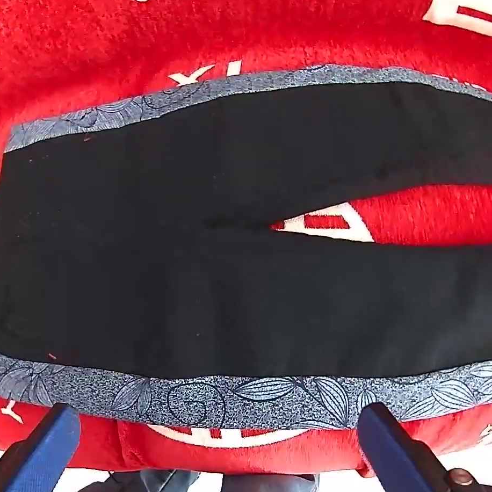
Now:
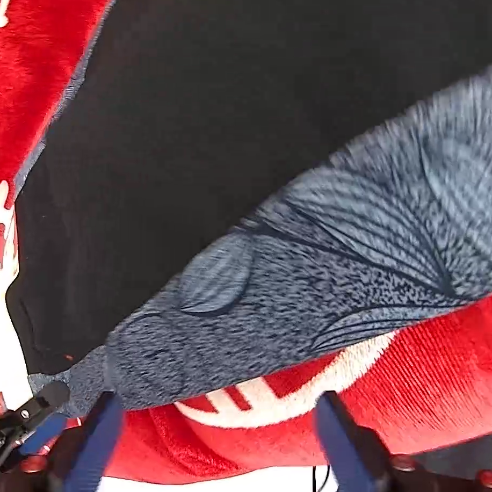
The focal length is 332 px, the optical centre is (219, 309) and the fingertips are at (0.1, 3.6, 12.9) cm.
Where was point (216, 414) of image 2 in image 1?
[188, 435]
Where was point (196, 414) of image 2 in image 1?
[171, 432]
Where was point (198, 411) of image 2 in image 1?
[175, 431]
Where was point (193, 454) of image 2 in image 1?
[136, 453]
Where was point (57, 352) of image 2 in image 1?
[39, 346]
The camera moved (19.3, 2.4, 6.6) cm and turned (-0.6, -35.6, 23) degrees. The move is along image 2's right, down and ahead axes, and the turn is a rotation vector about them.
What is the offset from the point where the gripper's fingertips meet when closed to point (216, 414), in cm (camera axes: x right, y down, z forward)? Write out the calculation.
Match in image 1: (188, 435)
Lens distortion: small
With the camera's turn undone = (188, 435) rotated by (0.6, 35.6, -23) degrees = (474, 412)
Disparity in x = 474 - 216 = 258 px
Pixels from centre = 474 - 219 = 255 px
Depth = (focal length · move right - pixels from centre · move ahead) / disparity = (332 · 19.3 - 255 · 6.6) / 258 = (6407.6 - 1683) / 258 = 4724.6 / 258 = 18.3 cm
Right of the camera ≈ -0.2 cm
Down from the camera ≈ 6.0 cm
Offset = (right, down, depth) - fingertips = (-0.2, 6.0, 18.3) - (0.1, 3.6, 12.9) = (-0.3, 2.4, 5.4) cm
Between the fingers? no
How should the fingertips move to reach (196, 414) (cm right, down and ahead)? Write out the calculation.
Match in image 1: (171, 432)
Lens distortion: small
With the camera's turn undone = (171, 432) rotated by (0.6, 35.6, -23) degrees = (449, 412)
Disparity in x = 449 - 196 = 253 px
Pixels from centre = 449 - 219 = 230 px
Depth = (focal length · move right - pixels from centre · move ahead) / disparity = (332 · 19.3 - 230 · 6.6) / 253 = (6407.6 - 1518) / 253 = 4889.6 / 253 = 19.3 cm
Right of the camera ≈ -1.4 cm
Down from the camera ≈ 6.3 cm
Offset = (right, down, depth) - fingertips = (-1.4, 6.3, 19.3) - (0.1, 3.6, 12.9) = (-1.5, 2.7, 6.4) cm
Between the fingers? no
